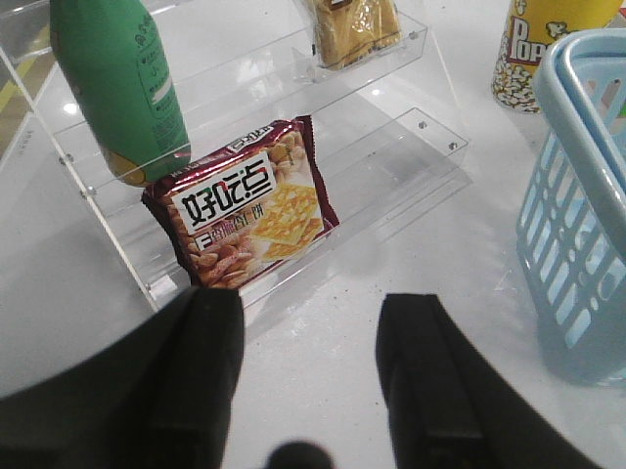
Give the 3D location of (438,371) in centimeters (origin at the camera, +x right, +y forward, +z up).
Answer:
(2.2, 8.5, -2.8)

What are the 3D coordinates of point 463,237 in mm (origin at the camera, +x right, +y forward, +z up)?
(145, 466, -24)

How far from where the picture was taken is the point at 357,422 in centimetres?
36.0

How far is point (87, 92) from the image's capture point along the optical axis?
1.026ft

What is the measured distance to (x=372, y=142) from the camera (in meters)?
0.555

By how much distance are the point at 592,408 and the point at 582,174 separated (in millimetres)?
197

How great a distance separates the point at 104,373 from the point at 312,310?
34.8 cm

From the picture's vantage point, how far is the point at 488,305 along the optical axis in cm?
41.9

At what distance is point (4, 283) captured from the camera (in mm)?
443

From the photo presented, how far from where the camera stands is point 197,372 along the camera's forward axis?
0.085 metres

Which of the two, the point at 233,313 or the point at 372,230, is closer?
the point at 233,313

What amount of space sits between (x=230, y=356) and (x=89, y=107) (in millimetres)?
282

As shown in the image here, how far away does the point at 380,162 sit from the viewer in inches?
21.00

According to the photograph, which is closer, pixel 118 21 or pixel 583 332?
pixel 118 21

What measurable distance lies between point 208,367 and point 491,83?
24.00 inches

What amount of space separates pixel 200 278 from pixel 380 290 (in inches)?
6.24

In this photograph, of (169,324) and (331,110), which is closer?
(169,324)

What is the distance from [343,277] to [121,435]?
375 mm

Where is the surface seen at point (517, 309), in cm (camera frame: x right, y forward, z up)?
(17.6, 41.6, -8.3)

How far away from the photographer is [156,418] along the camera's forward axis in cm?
7.5

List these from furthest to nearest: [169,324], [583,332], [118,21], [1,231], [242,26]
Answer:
[242,26]
[1,231]
[583,332]
[118,21]
[169,324]

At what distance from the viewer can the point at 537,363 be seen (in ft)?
1.265

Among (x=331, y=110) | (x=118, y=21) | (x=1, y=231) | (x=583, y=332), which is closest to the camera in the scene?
(x=118, y=21)
